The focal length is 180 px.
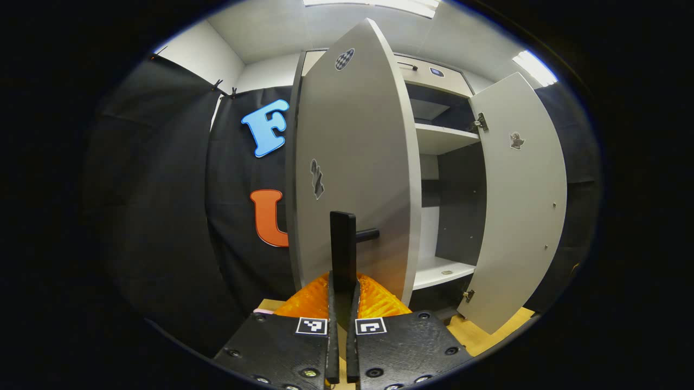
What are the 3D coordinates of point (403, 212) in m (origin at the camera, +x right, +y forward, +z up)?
(0.040, 0.115, -0.012)

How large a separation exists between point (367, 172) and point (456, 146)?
18.20 inches

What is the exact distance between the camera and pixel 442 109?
1.473 ft

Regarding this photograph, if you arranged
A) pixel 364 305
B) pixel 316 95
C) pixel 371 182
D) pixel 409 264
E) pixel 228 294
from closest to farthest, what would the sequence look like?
pixel 364 305
pixel 409 264
pixel 371 182
pixel 316 95
pixel 228 294

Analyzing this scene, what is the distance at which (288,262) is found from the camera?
2.383 feet

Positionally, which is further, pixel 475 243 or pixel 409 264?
pixel 475 243

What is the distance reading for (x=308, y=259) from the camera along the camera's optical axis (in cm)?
26.2

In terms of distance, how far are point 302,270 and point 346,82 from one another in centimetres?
34.4

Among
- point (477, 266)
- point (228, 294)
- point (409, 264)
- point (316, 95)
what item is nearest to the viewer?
point (409, 264)

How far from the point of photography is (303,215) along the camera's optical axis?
269mm

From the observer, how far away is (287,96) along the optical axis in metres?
0.721

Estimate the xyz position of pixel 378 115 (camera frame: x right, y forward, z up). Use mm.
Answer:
(28, 130, 80)

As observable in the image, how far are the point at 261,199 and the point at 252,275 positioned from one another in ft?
1.460

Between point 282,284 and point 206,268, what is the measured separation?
0.395 meters

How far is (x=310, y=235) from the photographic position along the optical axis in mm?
247

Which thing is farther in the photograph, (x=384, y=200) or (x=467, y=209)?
(x=467, y=209)

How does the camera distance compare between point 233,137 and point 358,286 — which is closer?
point 358,286

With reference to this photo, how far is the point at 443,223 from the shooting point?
57.6 cm

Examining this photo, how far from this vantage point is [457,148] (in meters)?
0.457

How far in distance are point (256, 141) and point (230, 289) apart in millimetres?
883

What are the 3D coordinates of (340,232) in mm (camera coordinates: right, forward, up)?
(-3, 121, -28)

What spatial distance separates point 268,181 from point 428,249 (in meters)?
0.758

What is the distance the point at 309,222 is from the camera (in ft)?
0.820
